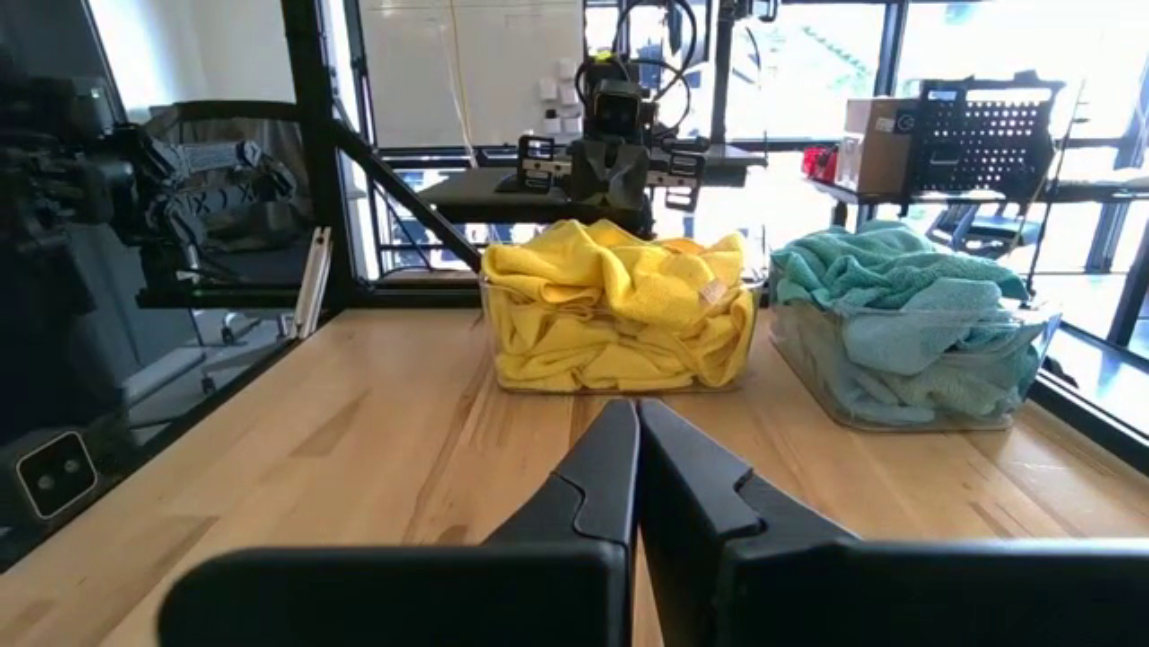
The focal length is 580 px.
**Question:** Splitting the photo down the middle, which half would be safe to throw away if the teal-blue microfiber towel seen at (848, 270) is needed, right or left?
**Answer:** Left

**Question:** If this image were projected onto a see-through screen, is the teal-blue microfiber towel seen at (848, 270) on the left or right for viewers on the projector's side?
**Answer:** Right

